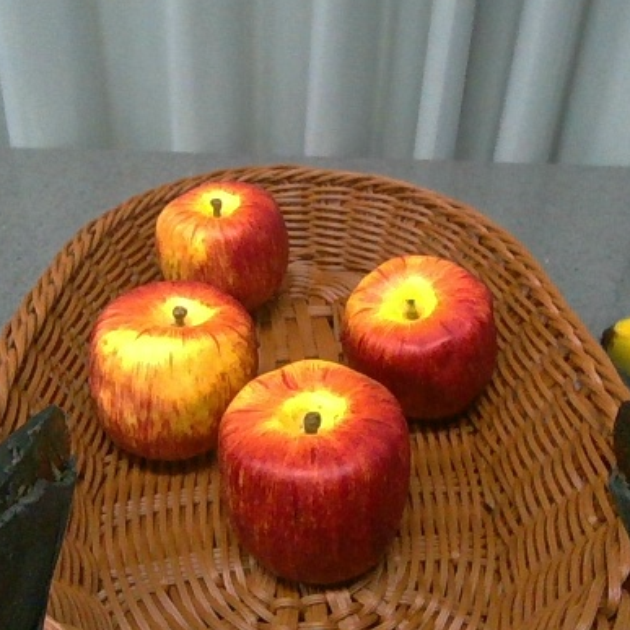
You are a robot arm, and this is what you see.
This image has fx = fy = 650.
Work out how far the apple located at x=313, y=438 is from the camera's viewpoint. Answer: Roughly 0.205 m.
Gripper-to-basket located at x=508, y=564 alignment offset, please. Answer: 0.076 m right, 0.134 m down.
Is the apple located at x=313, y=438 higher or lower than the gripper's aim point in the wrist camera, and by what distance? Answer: 0.077 m down.
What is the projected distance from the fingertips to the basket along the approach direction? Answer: Roughly 0.070 m.
